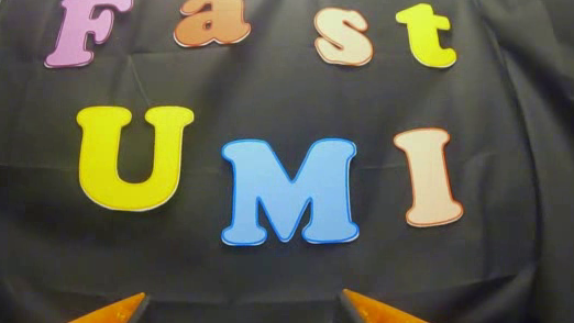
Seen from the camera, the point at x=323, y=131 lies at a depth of 932mm.
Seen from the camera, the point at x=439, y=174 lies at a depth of 905mm.
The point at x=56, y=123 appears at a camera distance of 886mm.
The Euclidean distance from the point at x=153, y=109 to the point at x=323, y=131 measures 463mm.
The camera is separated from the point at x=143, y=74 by 953mm.
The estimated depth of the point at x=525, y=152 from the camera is 891mm.
